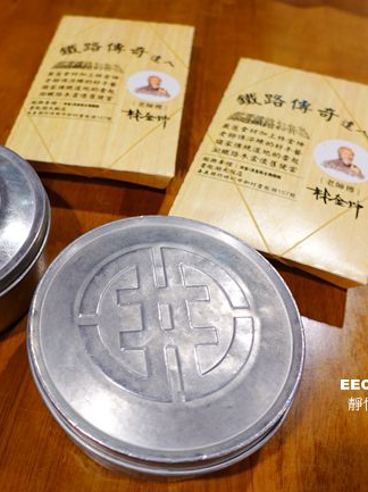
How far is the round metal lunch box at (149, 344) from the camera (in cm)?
28.2
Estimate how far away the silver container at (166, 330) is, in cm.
28.2
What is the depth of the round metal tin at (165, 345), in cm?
28.2
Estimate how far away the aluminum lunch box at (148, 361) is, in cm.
28.2
